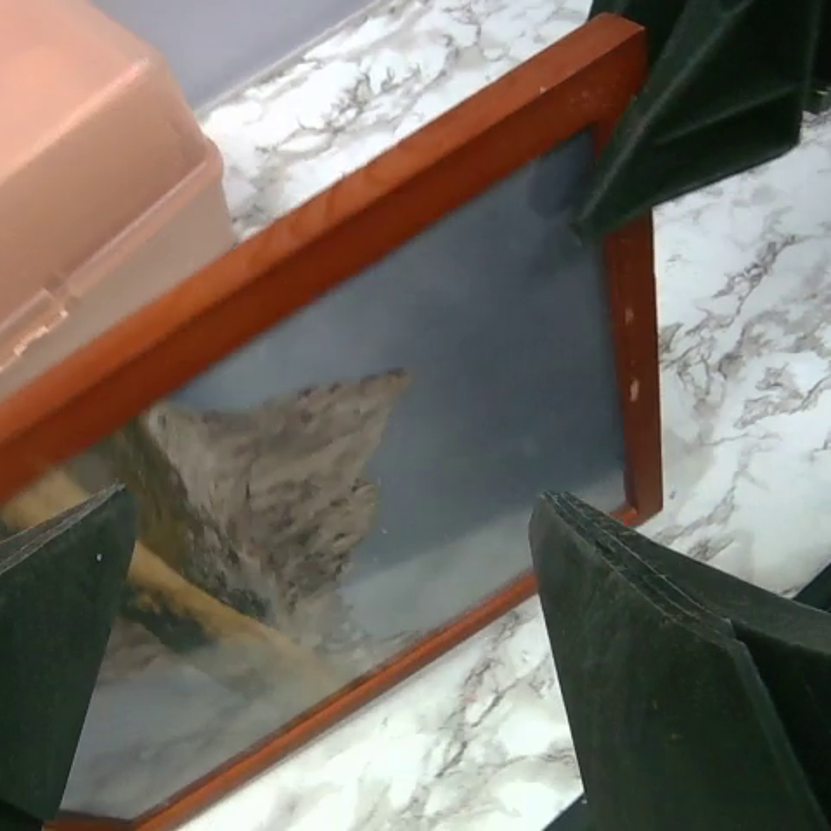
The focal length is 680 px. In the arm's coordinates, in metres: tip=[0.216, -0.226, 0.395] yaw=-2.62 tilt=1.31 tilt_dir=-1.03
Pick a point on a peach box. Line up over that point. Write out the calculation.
Peach box: pixel (16, 172)
Spot straight below the gripper: (390, 656)
Offset right in the picture ≈ -0.235 m
Offset up in the picture ≈ 0.286 m
Picture right, in the arm's axes = (cos(yaw), sin(yaw)) = (cos(-2.62), sin(-2.62)) = (-0.867, -0.498)
Picture up, in the arm's axes = (-sin(yaw), cos(yaw)) = (0.498, -0.867)
Move = offset right × picture right + offset up × picture up = -0.235 × (-0.867, -0.498) + 0.286 × (0.498, -0.867) = (0.346, -0.131) m
Goal = tip + move = (0.216, -0.226) + (0.346, -0.131) = (0.562, -0.357) m
Length of the move = √(0.346² + (-0.131)²) = 0.370 m
Lined up before the move (within 0.02 m)? 0.370 ≥ 0.02, so no
